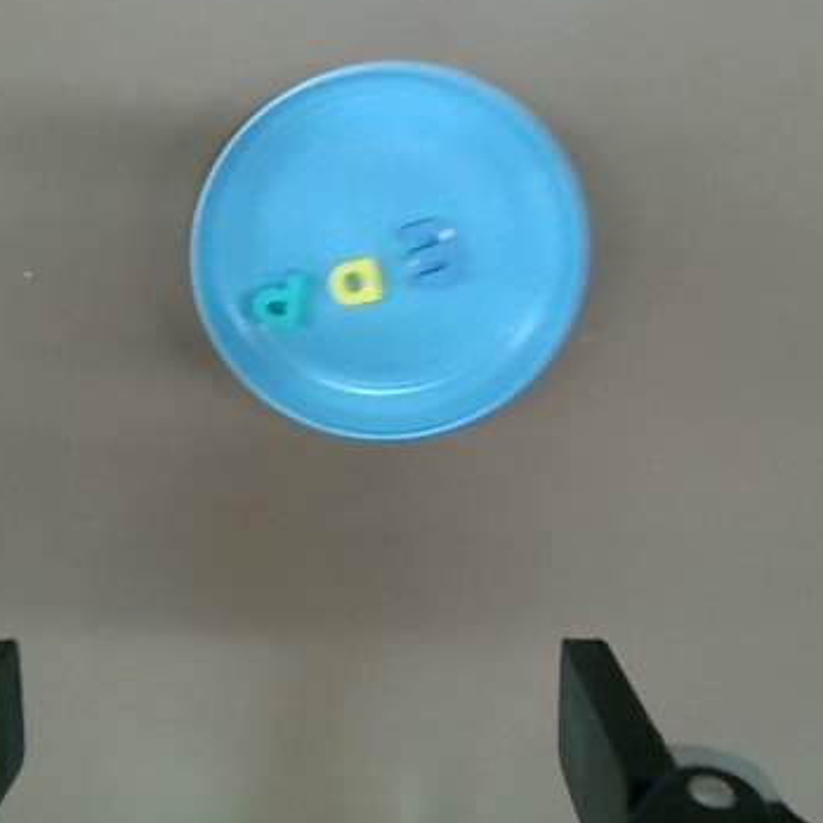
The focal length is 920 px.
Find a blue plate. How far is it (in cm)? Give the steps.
Pixel: (387, 222)
Opposite edges: (192, 249), (588, 249)
Size in pixels = 588 − 192 = 396 px
Real size ≈ 19.9 cm
Depth = focal length × real size ÷ size in pixels = 920 × 19.9 ÷ 396 = 46.2 cm
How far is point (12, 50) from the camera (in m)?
0.44
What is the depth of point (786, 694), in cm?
59.2
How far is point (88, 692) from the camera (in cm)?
57.5
